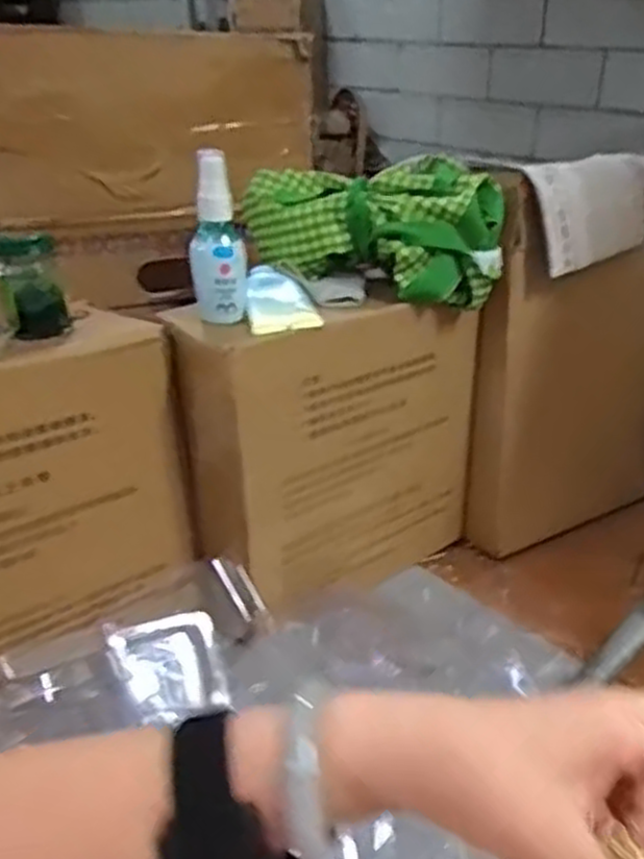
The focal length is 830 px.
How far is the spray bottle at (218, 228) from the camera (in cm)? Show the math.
Edges: (207, 148), (224, 325)
Physical span ≈ 13.0 cm
Apparent span = √((224 − 207)² + (325 − 148)²) = 178 px
Distance from the camera = focal length × physical span ÷ apparent span = 830 × 13.0 ÷ 178 = 60.6 cm
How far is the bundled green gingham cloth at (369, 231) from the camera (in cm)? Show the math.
Edges: (239, 209), (501, 239)
Physical span ≈ 22.7 cm
Apparent span = √((501 − 239)² + (239 − 209)²) = 264 px
Distance from the camera = focal length × physical span ÷ apparent span = 830 × 22.7 ÷ 264 = 71.4 cm
